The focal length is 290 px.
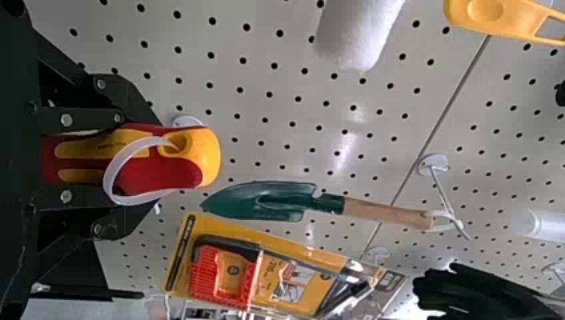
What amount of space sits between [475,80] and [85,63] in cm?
37.2

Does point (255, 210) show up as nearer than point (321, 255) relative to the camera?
Yes

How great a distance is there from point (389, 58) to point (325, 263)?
0.768ft

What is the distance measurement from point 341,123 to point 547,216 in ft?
1.147

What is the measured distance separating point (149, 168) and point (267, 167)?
22.4 centimetres

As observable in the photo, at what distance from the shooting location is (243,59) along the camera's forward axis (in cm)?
26.6

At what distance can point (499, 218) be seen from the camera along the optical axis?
0.409m

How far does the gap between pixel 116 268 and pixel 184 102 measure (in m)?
0.328

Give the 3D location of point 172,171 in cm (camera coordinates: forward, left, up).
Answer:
(12.0, 4.6, -0.5)

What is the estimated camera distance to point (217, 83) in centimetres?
27.6

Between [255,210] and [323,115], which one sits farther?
[323,115]

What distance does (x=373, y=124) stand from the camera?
31.0cm

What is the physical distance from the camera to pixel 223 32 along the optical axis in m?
0.249

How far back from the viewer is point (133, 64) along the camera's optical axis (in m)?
0.263

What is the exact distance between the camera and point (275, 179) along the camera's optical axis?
35.1 cm

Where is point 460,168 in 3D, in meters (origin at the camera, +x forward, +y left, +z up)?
(0.351, -0.218, -0.012)

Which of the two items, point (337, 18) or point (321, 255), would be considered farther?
point (321, 255)

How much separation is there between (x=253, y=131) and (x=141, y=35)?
0.134 metres

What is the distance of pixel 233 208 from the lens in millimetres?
248

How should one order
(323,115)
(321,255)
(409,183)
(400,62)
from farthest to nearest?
(409,183), (321,255), (323,115), (400,62)

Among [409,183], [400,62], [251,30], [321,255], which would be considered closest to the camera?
[251,30]

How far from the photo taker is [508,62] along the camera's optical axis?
27.5 cm

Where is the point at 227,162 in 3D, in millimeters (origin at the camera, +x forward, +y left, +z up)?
(332, 64, -3)
